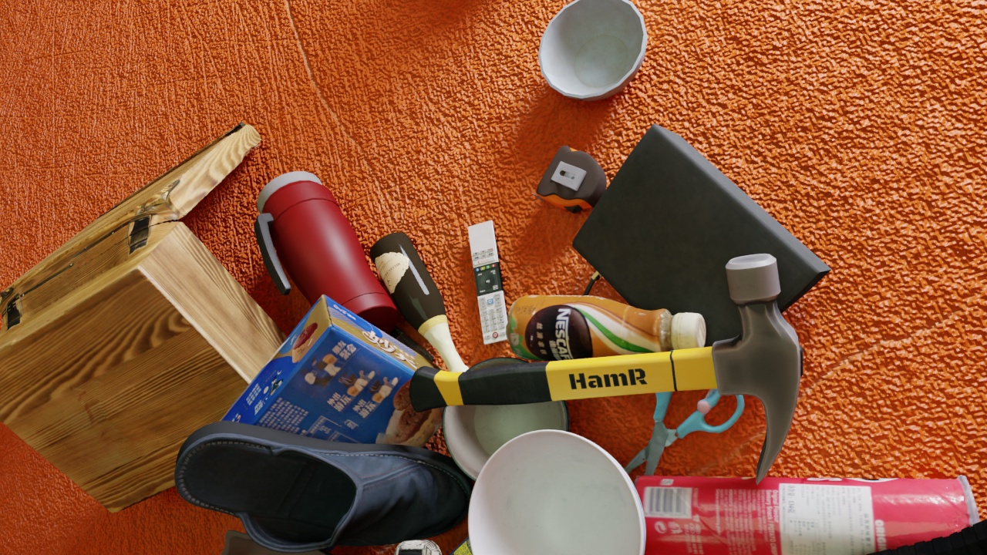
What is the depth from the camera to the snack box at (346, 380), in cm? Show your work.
Edge pixels: (246, 388), (440, 423)
Physical span across the line of sight ≈ 18.8 cm
Span in pixels = √((440 − 246)² + (423 − 388)²) = 197 px
Focal length ≈ 710 px
Depth = focal length × physical span / span in pixels = 710 × 18.8 / 197 = 67.8 cm
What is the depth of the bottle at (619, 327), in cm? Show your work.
Edge pixels: (507, 327), (706, 327)
Physical span across the line of sight ≈ 17.1 cm
Span in pixels = 706 − 507 = 199 px
Depth = focal length × physical span / span in pixels = 710 × 17.1 / 199 = 61.0 cm
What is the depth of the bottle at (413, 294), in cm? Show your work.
Edge pixels: (383, 237), (460, 372)
Physical span across the line of sight ≈ 15.8 cm
Span in pixels = √((460 − 383)² + (372 − 237)²) = 155 px
Depth = focal length × physical span / span in pixels = 710 × 15.8 / 155 = 72.4 cm
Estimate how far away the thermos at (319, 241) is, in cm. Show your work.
Edge pixels: (298, 170), (387, 332)
Physical span across the line of sight ≈ 19.4 cm
Span in pixels = √((387 − 298)² + (332 − 170)²) = 185 px
Depth = focal length × physical span / span in pixels = 710 × 19.4 / 185 = 74.5 cm
